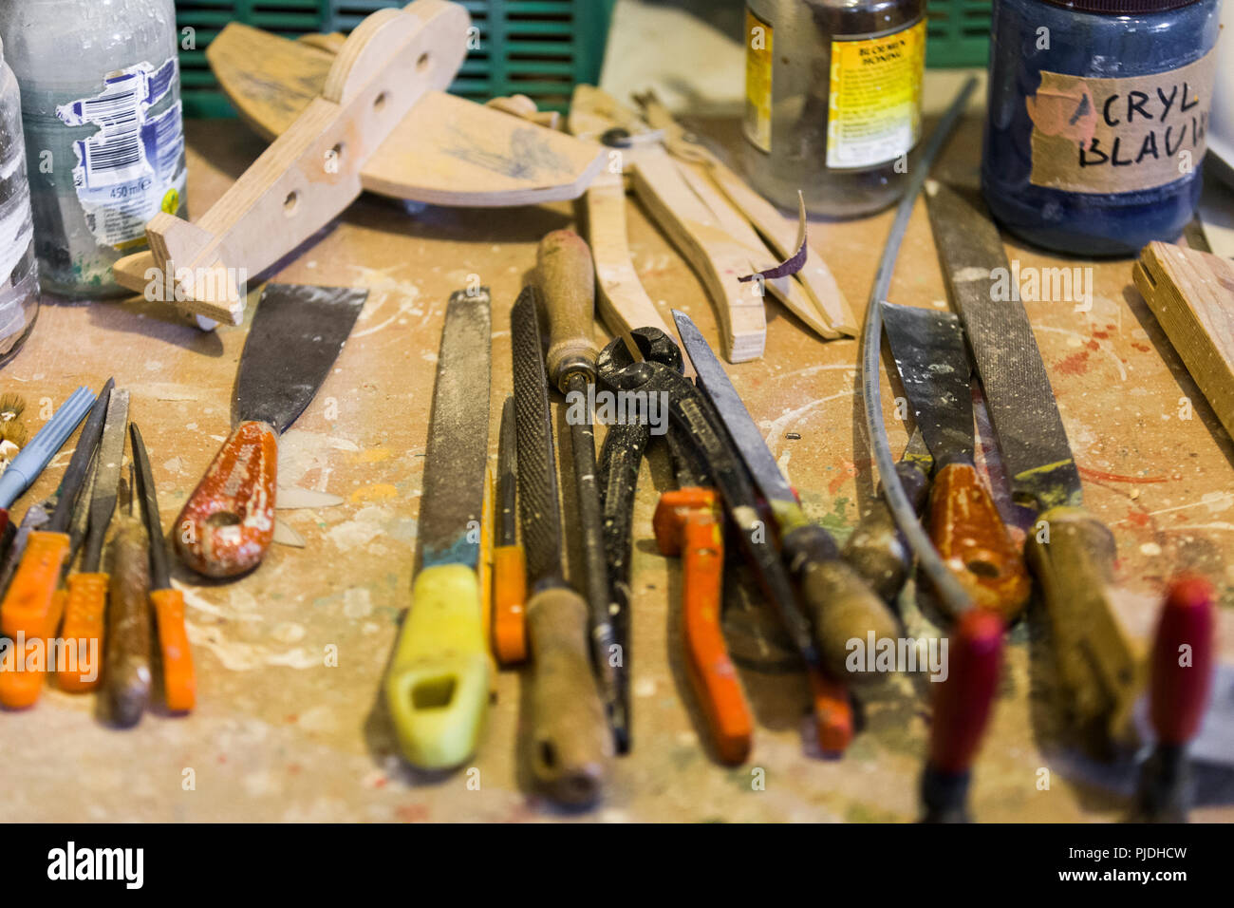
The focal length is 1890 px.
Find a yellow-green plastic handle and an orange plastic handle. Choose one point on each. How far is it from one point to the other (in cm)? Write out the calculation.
Yellow-green plastic handle: pixel (439, 671), depth ≈ 74.8 cm
Orange plastic handle: pixel (701, 616), depth ≈ 78.6 cm
Offset in the image plane ≈ 10.7 cm
Depth offset = 78.6 − 74.8 = 3.8 cm
Distance = √(offset in the image plane² + depth offset²) = √(10.7² + 3.8²) = 11.4 cm
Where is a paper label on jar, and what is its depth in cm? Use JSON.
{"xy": [1121, 130], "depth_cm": 100.1}
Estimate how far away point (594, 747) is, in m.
0.726
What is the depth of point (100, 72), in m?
0.970
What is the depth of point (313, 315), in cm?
101.4
